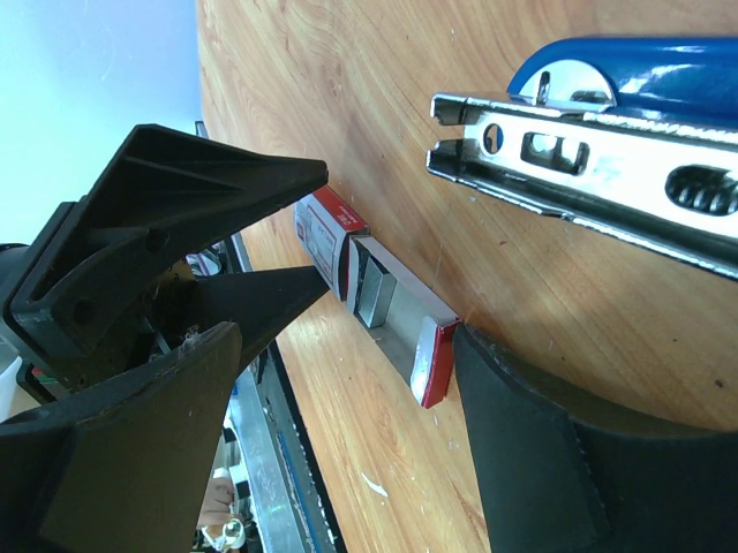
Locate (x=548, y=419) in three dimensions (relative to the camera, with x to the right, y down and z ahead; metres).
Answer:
(0.031, 0.025, 0.075)

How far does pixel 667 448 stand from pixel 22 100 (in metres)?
0.745

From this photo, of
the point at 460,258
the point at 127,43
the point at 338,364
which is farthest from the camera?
the point at 127,43

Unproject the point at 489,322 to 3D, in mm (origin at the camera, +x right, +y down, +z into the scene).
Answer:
(38, 15, 139)

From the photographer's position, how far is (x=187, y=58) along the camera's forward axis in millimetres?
603

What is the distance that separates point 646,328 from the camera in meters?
0.093

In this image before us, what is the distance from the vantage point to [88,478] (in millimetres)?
68

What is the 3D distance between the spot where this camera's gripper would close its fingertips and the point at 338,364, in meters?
0.132

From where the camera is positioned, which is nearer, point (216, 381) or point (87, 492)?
point (87, 492)

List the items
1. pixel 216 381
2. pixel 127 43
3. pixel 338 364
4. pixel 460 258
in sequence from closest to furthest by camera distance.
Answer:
1. pixel 216 381
2. pixel 460 258
3. pixel 338 364
4. pixel 127 43

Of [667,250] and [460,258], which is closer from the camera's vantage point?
[667,250]

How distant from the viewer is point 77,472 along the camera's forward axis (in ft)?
0.216

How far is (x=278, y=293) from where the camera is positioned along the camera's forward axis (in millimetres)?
236

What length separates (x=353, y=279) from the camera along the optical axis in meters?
0.203

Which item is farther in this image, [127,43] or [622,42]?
[127,43]

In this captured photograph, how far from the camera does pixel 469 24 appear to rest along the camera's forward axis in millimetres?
125

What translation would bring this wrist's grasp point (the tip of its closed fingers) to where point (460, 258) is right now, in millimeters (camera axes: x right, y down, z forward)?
(37, -24, -2)

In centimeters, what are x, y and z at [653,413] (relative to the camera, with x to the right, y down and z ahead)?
(6.1, 3.0, 9.5)

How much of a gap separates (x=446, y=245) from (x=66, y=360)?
0.129 metres

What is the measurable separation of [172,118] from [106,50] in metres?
0.121

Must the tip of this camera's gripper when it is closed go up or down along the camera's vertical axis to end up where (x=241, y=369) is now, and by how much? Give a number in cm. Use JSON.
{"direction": "down", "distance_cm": 2.6}

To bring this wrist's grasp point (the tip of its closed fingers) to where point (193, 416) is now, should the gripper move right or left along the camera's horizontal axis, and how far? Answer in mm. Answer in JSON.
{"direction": "left", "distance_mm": 36}

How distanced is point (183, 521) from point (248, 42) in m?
0.336

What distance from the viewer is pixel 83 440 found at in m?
0.067

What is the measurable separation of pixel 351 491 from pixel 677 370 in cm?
25.0

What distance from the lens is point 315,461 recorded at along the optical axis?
1.241ft

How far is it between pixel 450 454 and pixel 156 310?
0.141m
